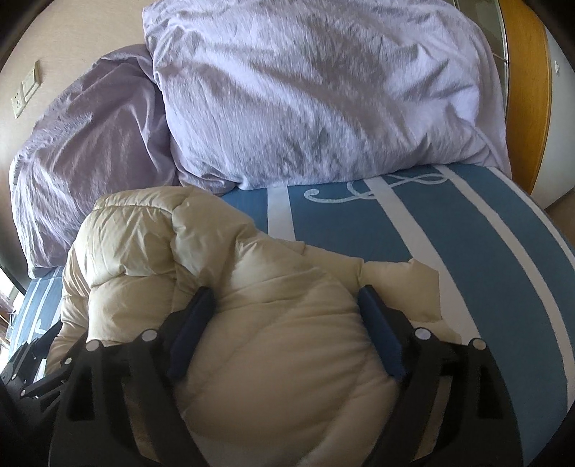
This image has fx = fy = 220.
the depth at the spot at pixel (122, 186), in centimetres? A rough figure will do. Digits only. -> 25
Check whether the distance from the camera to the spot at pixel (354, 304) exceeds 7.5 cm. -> yes
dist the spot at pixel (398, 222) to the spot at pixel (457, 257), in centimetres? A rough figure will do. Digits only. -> 7
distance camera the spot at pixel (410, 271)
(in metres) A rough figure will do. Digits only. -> 0.11
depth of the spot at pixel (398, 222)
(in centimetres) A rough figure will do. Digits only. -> 21
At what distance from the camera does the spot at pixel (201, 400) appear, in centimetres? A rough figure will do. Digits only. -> 6
